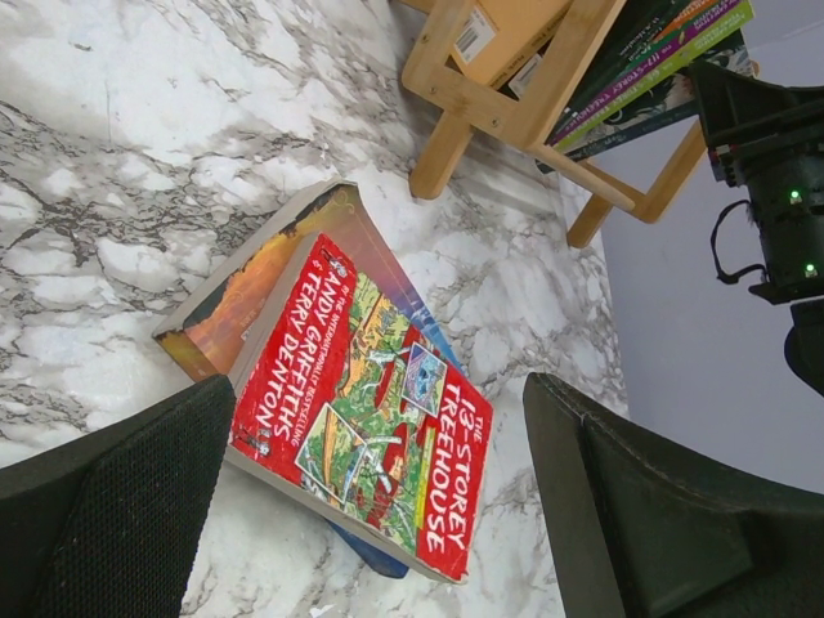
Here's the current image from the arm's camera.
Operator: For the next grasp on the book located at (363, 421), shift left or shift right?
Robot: left
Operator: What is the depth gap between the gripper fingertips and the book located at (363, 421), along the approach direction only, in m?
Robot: 0.073 meters
